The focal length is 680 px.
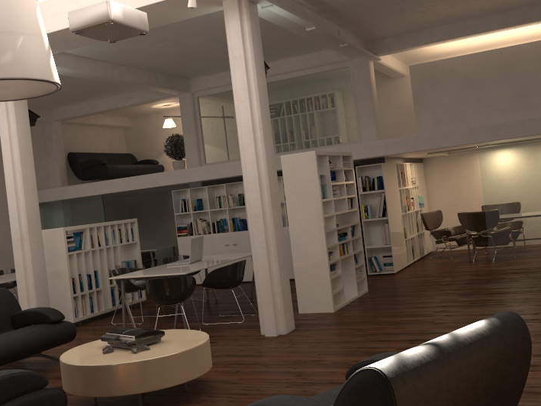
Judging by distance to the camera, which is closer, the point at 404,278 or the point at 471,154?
the point at 404,278

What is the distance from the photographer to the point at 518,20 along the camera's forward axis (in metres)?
14.3

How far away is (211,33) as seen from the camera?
13.1 metres

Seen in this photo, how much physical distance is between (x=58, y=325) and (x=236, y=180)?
8.38 metres

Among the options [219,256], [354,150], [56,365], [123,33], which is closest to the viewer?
[123,33]

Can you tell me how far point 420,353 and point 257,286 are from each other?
260 inches

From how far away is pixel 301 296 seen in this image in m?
11.5

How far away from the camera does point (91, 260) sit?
43.3ft

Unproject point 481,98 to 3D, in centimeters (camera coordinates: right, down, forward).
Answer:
(468, -231, 1521)

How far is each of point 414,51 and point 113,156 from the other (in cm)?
1002

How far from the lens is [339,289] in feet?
38.5

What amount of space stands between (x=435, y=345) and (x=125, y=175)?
18.0 m

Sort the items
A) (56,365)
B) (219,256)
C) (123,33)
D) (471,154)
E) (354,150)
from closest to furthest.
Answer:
(123,33), (56,365), (219,256), (354,150), (471,154)

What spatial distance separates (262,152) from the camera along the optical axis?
389 inches

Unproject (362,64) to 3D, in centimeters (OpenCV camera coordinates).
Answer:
(213, -320, 1569)

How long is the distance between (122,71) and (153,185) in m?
3.35

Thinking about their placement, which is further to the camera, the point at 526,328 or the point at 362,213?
the point at 362,213

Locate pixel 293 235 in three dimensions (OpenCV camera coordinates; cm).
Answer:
(39, 55, 1154)

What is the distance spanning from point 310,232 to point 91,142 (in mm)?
12343

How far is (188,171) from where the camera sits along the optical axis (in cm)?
1672

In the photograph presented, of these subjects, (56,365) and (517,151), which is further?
(517,151)

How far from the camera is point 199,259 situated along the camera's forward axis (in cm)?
1322

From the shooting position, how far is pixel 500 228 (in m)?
14.2
